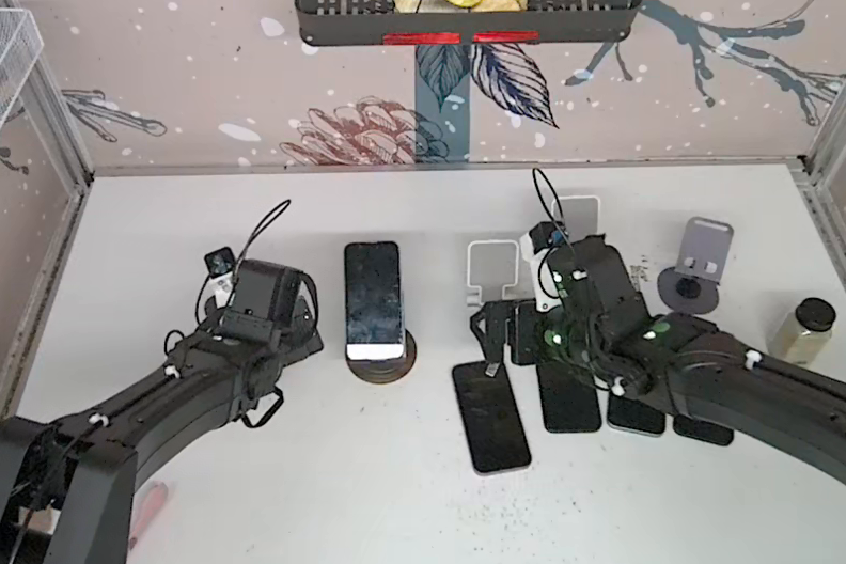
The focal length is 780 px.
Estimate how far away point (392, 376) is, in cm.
99.5
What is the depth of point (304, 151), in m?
1.255
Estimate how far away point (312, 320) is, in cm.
89.0
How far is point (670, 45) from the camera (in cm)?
112.6
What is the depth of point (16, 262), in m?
1.155
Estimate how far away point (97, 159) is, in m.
1.267
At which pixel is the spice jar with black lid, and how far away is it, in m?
(801, 337), 0.941 m
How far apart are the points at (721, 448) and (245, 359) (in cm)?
59.7
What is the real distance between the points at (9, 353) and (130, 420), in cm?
66.8
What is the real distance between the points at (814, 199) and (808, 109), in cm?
14.2
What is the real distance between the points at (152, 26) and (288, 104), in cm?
22.3
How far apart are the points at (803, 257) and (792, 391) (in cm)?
65.4
